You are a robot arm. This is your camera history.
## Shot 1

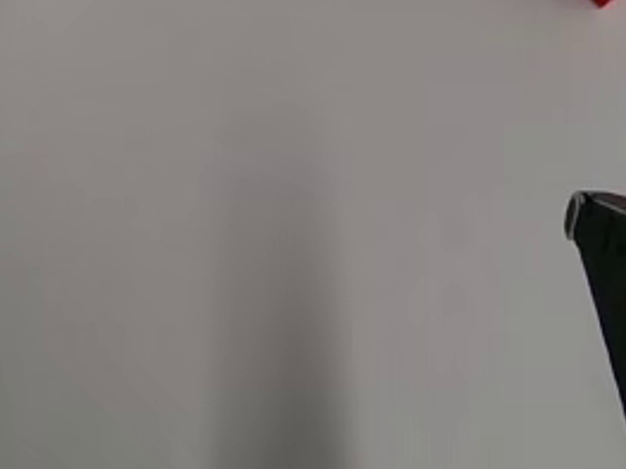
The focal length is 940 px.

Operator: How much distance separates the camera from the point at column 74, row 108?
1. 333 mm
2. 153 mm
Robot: 2
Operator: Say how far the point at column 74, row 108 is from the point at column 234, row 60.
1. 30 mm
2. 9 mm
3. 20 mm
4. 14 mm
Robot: 1
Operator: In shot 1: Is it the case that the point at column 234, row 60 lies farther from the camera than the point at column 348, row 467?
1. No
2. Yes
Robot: 2
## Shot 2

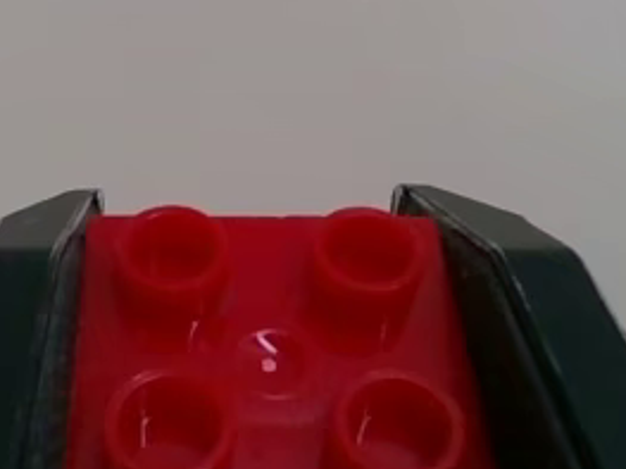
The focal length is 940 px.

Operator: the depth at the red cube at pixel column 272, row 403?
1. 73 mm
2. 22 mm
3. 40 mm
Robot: 1
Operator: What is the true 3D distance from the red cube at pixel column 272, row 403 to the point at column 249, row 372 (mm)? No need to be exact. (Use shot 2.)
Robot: 3 mm
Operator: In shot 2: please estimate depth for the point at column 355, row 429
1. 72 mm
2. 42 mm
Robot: 1
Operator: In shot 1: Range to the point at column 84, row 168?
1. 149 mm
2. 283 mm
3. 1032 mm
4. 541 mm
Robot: 1
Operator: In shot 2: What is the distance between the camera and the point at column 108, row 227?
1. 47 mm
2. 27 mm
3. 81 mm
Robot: 3
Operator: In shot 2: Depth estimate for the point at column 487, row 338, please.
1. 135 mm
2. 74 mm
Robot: 2
